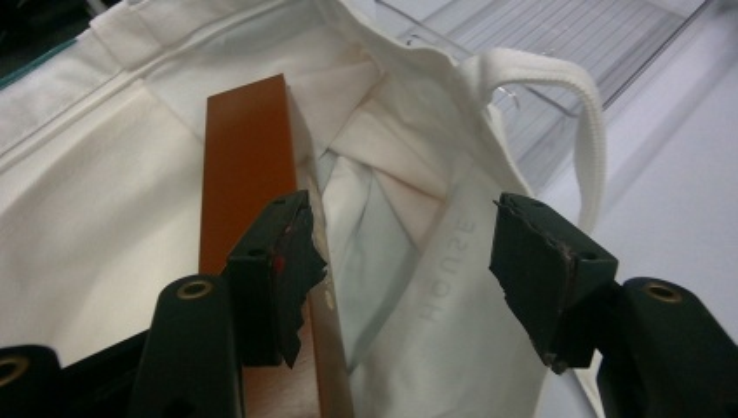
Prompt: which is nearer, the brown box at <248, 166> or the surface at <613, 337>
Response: surface at <613, 337>

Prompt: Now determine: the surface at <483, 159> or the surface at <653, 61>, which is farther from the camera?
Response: surface at <653, 61>

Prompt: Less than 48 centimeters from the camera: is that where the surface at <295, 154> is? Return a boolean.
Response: true

